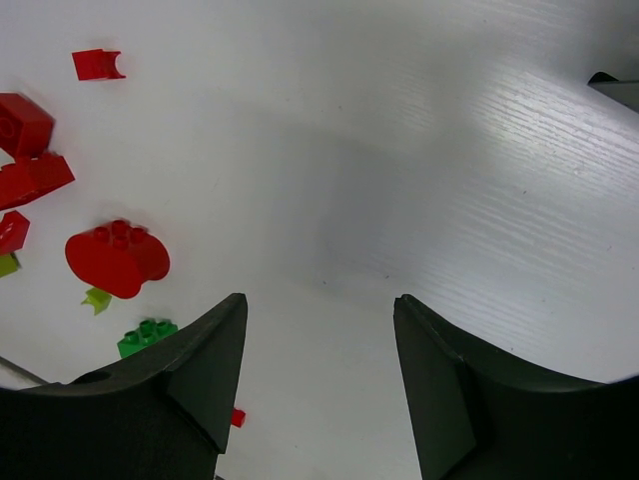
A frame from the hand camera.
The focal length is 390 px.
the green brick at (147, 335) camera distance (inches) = 11.7
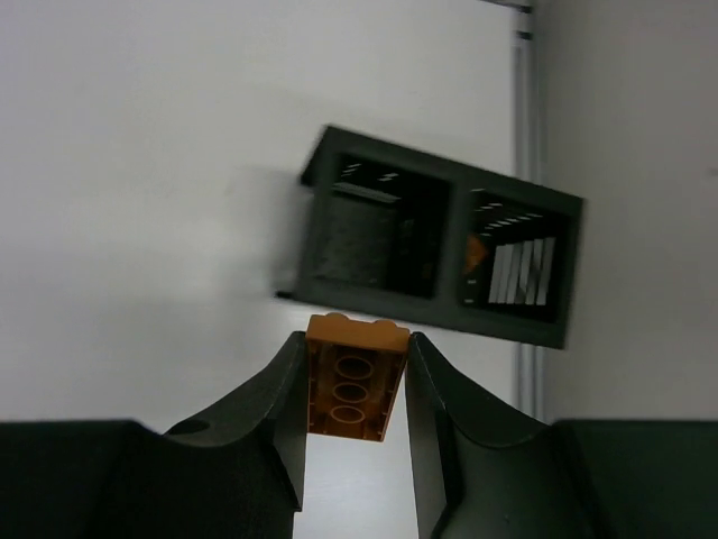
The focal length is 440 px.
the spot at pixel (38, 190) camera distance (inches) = 12.8
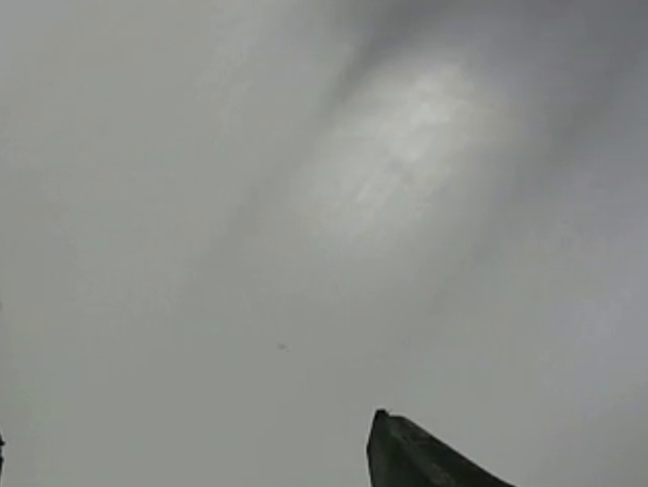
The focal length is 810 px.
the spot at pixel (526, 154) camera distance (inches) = 15.7
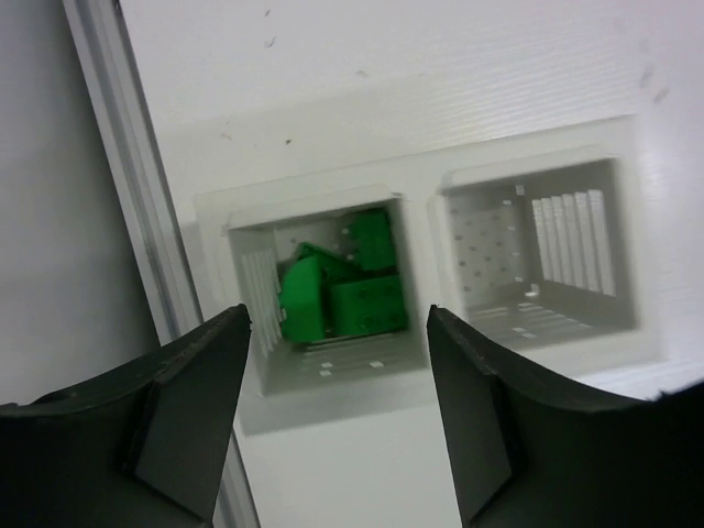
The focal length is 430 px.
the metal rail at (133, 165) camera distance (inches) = 13.2
